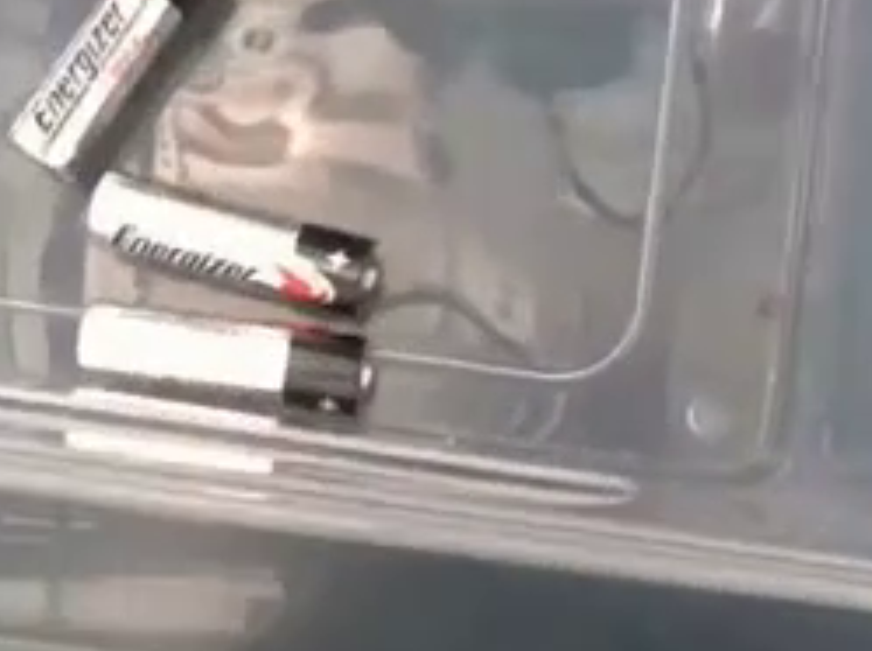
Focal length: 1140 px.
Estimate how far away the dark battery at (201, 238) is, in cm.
22.0
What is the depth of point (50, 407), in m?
0.22
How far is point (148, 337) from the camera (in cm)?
21.4
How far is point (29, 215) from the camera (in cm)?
22.1
